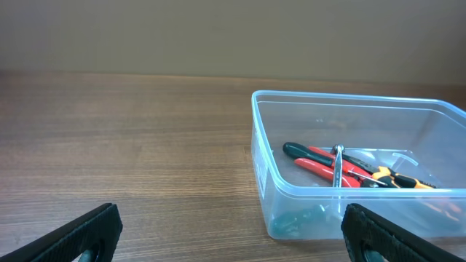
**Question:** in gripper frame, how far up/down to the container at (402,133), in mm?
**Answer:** Down by 103 mm

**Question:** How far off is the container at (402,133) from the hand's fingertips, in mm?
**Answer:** Approx. 411 mm

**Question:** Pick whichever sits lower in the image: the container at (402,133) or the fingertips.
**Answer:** The fingertips

